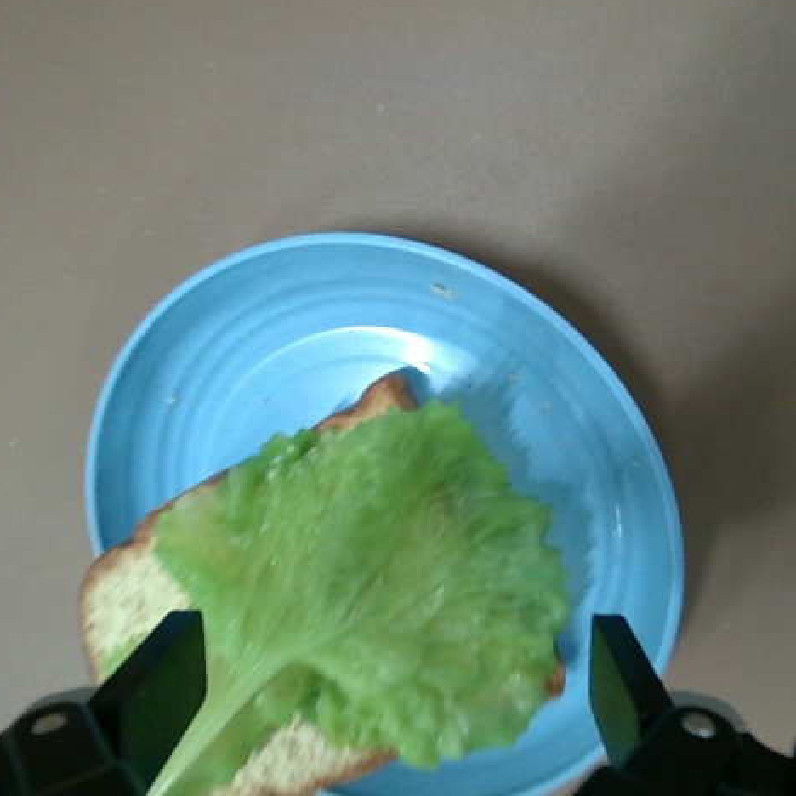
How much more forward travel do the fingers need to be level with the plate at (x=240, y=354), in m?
0.066 m
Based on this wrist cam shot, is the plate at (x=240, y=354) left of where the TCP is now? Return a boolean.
true
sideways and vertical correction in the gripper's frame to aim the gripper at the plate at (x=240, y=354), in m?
left: 0.058 m, up: 0.065 m
